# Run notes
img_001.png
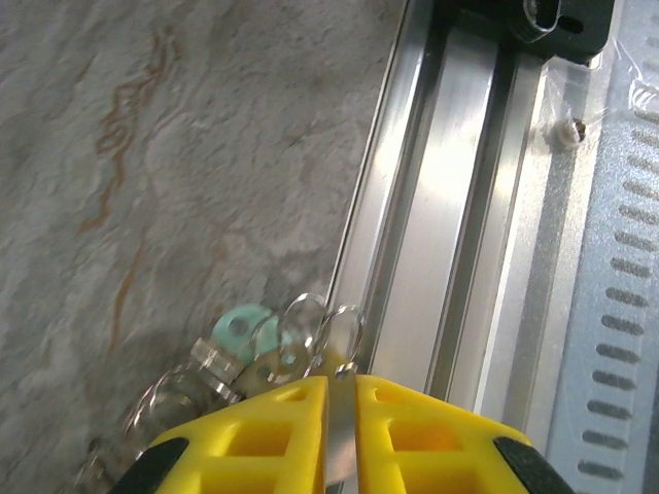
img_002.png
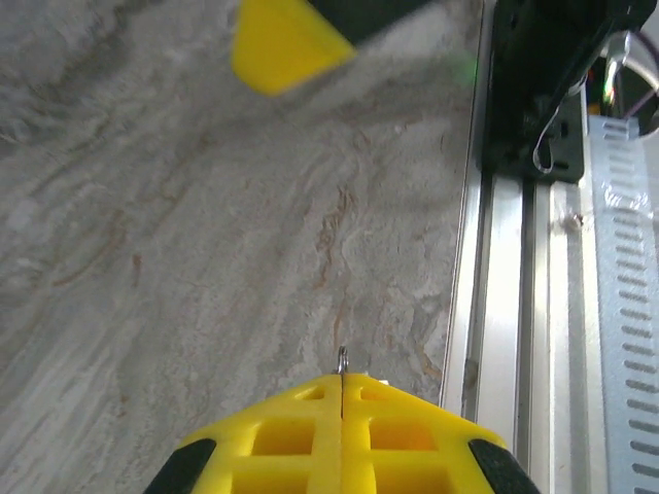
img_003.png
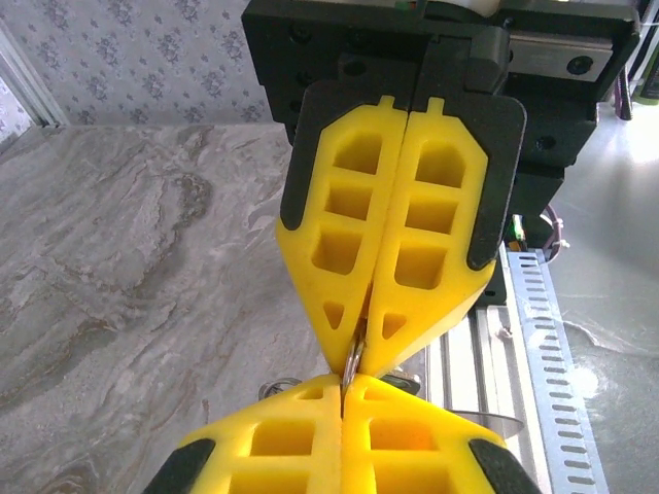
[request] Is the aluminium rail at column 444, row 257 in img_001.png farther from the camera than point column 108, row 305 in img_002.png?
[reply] No.
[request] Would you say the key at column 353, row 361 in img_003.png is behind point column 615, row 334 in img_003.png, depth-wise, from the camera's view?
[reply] No.
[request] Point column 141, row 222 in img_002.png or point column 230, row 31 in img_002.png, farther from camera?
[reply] Point column 230, row 31 in img_002.png.
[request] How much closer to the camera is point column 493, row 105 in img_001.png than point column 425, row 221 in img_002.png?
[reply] 11.2 centimeters.
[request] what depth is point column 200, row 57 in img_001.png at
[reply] Approximately 14.4 centimeters.
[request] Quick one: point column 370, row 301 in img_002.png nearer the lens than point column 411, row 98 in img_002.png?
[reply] Yes.
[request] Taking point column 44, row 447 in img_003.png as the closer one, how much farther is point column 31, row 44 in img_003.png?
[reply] Approximately 35.3 centimeters.
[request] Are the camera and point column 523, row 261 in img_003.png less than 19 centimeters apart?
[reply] No.
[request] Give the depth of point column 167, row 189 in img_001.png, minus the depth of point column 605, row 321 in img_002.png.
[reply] -10.8 centimeters.
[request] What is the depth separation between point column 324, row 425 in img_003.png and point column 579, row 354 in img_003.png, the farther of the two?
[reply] Approximately 29.8 centimeters.
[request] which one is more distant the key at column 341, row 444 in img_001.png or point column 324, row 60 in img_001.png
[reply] Point column 324, row 60 in img_001.png.
